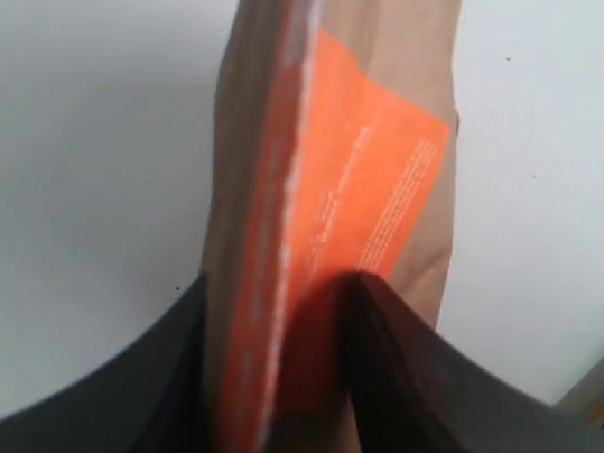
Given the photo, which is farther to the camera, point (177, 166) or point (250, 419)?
point (177, 166)

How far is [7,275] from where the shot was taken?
0.781ft

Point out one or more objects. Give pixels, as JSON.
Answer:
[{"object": "pouch", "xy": [363, 165]}]

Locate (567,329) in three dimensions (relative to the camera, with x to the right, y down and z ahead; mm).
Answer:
(96, 37, 210)

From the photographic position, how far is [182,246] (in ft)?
0.75

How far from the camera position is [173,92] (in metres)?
0.23

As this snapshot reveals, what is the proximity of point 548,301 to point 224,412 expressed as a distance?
0.17m

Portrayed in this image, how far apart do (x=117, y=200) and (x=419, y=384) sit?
0.607 feet

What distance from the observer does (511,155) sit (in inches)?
8.31

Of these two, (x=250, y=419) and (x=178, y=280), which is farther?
(x=178, y=280)

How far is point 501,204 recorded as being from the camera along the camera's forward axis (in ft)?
0.69

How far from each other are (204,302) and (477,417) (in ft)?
0.17

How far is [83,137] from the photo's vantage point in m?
0.23

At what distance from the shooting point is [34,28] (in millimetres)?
235

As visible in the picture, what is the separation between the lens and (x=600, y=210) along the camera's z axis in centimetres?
20.7

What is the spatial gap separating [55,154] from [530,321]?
0.20 metres

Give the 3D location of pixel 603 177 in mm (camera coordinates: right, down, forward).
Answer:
(110, -18, 207)
